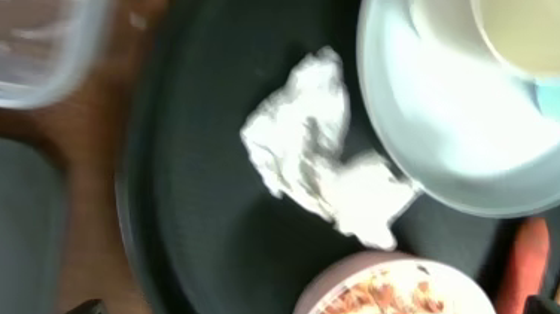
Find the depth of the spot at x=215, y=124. 258mm
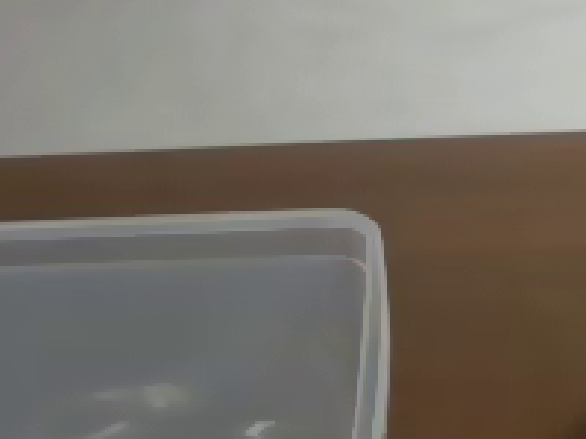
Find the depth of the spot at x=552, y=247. 486mm
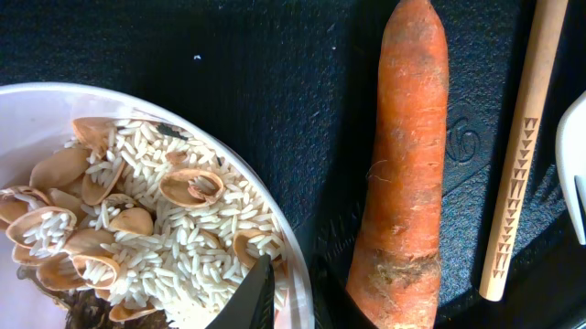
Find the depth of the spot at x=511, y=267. 118mm
